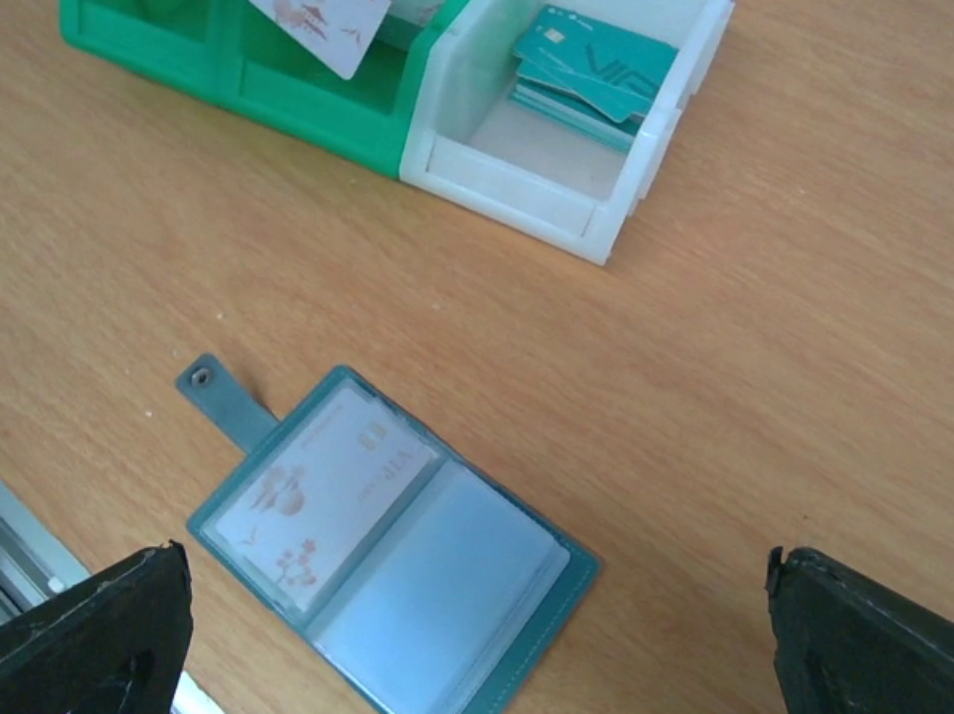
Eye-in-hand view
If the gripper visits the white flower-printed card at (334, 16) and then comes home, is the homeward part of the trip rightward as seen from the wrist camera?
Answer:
Yes.
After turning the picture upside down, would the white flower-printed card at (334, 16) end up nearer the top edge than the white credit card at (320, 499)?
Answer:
No.
